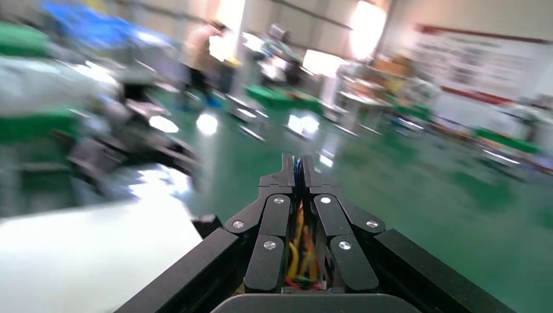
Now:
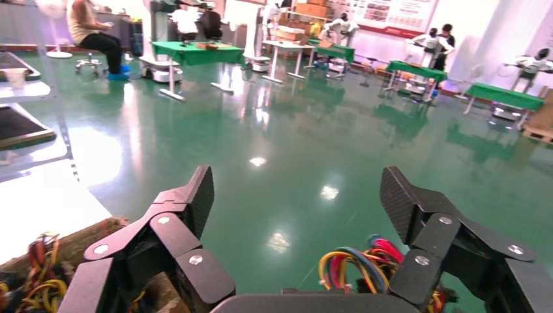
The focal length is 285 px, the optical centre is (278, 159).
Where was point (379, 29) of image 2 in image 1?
[464, 92]
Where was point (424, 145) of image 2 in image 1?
[509, 225]
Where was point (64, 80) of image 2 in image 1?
[167, 108]
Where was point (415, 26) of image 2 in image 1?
[505, 93]
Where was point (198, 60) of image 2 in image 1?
[281, 107]
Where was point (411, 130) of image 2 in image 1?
[494, 205]
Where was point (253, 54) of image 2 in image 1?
[330, 104]
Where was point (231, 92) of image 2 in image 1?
[305, 138]
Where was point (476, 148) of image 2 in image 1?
out of view
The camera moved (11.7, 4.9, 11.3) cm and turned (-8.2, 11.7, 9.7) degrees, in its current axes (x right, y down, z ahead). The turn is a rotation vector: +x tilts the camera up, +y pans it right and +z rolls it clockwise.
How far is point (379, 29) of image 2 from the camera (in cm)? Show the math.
In image 1: (464, 92)
Lens distortion: small
Without the rotation = (464, 92) rotated by (8.2, -11.7, -9.7) degrees = (381, 32)
Shift in y = 32 − 29 = 3 px, too small to triangulate
Estimated depth ≈ 717.5 cm
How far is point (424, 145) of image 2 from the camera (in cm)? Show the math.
In image 1: (509, 225)
Lens distortion: small
Without the rotation = (509, 225) rotated by (8.2, -11.7, -9.7) degrees = (427, 148)
Shift in x = 427 − 424 = 3 px, too small to triangulate
Estimated depth ≈ 373.1 cm
